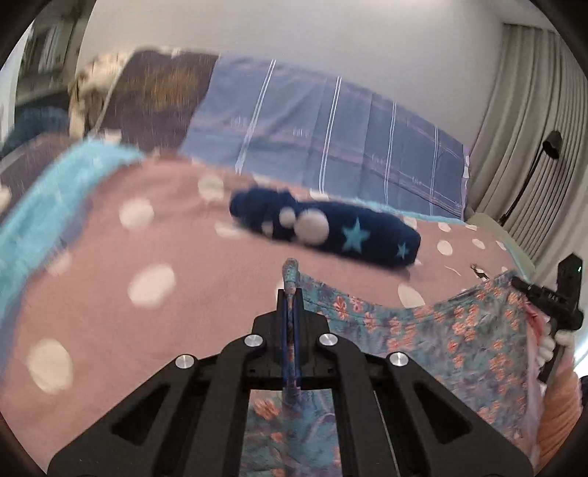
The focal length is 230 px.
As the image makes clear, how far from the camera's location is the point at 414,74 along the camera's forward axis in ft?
2.846

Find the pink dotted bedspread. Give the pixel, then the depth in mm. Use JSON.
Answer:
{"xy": [147, 257], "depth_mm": 286}

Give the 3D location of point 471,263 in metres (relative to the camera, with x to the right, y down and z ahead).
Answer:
(0.651, 0.090, 0.622)

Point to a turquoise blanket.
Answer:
[48,198]

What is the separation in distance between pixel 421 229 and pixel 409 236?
496mm

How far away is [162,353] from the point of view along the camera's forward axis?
0.178m

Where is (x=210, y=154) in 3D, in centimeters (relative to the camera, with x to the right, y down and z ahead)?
(-29.2, -30.4, 73.6)

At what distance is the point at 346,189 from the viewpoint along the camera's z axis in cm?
84.9

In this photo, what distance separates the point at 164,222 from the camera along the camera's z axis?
1.203ft

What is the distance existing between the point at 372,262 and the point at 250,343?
36.0cm

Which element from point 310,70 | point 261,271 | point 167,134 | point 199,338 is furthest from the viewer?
point 310,70

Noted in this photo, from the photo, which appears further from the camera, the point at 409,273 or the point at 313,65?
the point at 313,65

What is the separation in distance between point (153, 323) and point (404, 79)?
1.397 m

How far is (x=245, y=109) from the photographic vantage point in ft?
2.554

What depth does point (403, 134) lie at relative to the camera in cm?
92.0

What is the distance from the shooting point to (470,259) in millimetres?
638

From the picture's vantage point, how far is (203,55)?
2.281 feet

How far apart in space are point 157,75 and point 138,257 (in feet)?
2.909

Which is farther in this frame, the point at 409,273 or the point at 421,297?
the point at 409,273
